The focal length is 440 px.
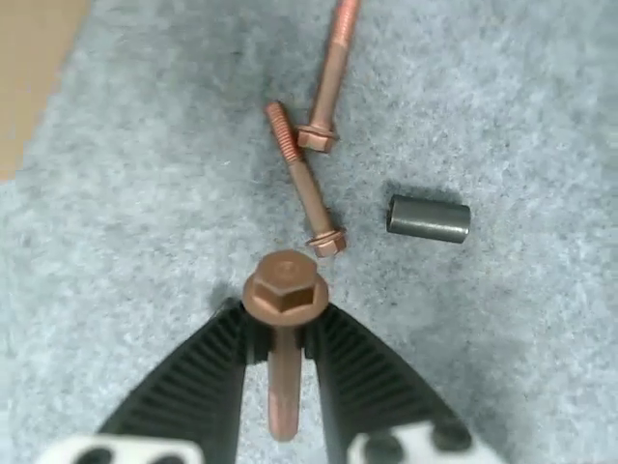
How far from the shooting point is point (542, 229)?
0.196 m

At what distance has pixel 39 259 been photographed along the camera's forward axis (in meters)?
0.204

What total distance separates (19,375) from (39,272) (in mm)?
63

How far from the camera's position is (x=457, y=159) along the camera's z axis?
0.609 feet

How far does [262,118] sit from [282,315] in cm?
9.6

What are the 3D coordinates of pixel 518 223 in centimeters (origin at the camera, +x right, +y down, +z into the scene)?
(9.7, -0.2, 19.5)

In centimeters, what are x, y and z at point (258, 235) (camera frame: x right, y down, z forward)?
(-1.9, 0.3, 19.8)

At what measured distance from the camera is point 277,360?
0.406 feet

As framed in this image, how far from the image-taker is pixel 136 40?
0.170 meters

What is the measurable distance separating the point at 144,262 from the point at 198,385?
0.125 m

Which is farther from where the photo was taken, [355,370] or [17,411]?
[17,411]

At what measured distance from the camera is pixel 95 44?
6.74 inches

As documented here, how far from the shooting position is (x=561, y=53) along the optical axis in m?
0.170

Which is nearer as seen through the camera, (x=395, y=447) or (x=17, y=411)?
(x=395, y=447)

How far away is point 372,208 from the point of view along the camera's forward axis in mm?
193

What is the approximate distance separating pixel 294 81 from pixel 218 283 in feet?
0.318

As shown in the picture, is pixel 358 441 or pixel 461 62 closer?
pixel 358 441

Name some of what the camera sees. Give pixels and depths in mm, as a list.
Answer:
- spare sleeve [430,218]: 178 mm
- bolt [284,292]: 110 mm
